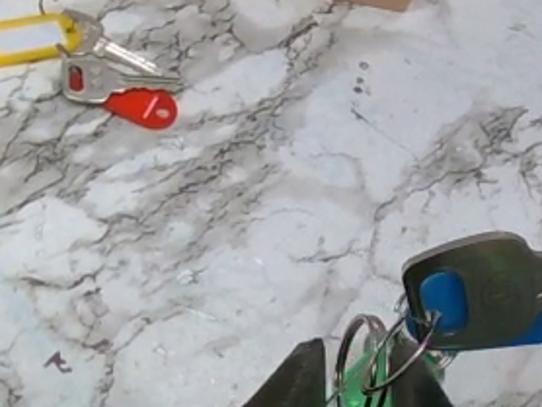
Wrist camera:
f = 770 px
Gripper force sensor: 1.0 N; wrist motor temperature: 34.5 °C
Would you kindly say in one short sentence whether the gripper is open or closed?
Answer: The gripper is at least partly open, with its dark fingers apart.
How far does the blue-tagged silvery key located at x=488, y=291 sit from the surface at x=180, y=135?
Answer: Approx. 27cm.
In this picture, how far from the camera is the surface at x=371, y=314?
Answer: Approx. 34cm.
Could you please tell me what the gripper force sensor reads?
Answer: 1.0 N
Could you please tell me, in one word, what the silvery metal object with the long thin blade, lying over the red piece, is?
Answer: Key
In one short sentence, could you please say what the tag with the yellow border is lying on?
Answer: The tag with the yellow border is lying on a white and grey marbled surface.
